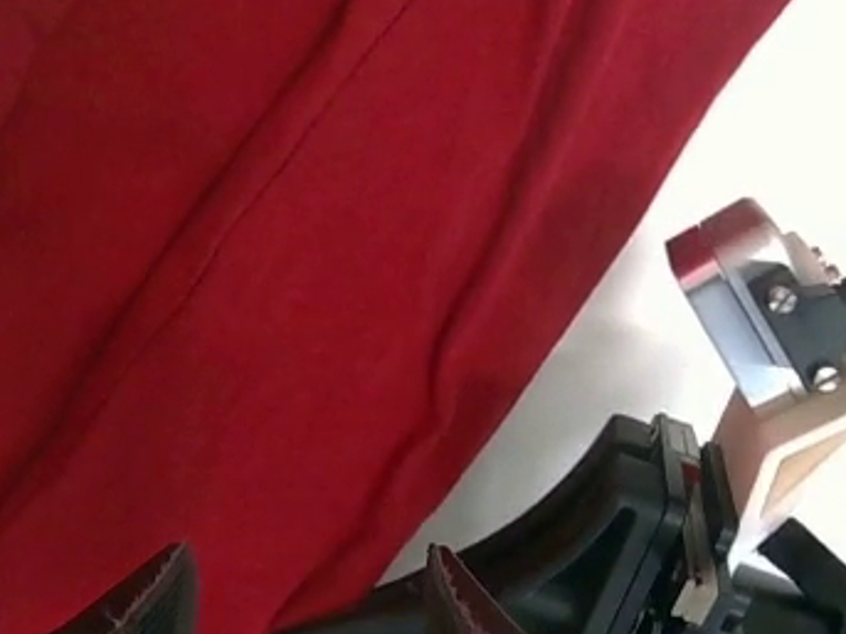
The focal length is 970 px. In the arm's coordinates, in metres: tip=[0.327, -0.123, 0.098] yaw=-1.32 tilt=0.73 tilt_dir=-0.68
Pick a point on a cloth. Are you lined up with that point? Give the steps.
Cloth: at (43, 215)
Where the gripper would land if lowered straight down: (84, 379)
Gap right in the picture ≈ -0.005 m
Gap up in the picture ≈ 0.037 m
Picture right, in the arm's axes = (cos(yaw), sin(yaw)) = (cos(-1.32), sin(-1.32)) = (0.248, -0.969)
Picture up, in the arm's axes = (-sin(yaw), cos(yaw)) = (0.969, 0.248)
Move = gap right × picture right + gap up × picture up = -0.005 × (0.248, -0.969) + 0.037 × (0.969, 0.248) = (0.035, 0.014) m
New position = tip + move = (0.327, -0.123) + (0.035, 0.014) = (0.362, -0.109) m
Length of the move = √(0.035² + 0.014²) = 0.038 m
Lined up (within 0.02 m)? 0.038 ≥ 0.02, so no
